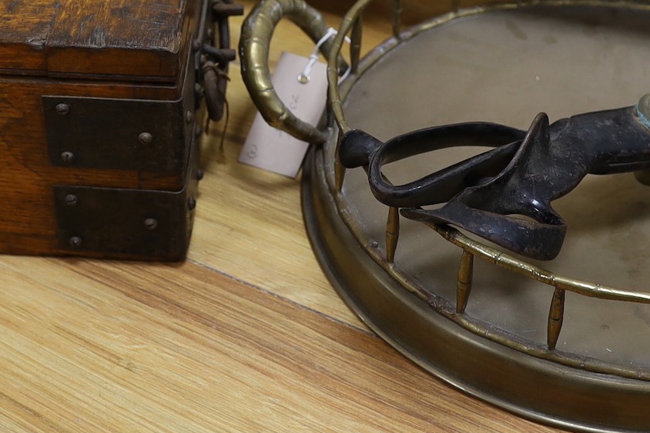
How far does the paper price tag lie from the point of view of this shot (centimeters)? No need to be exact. 101
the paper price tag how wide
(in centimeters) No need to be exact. 3
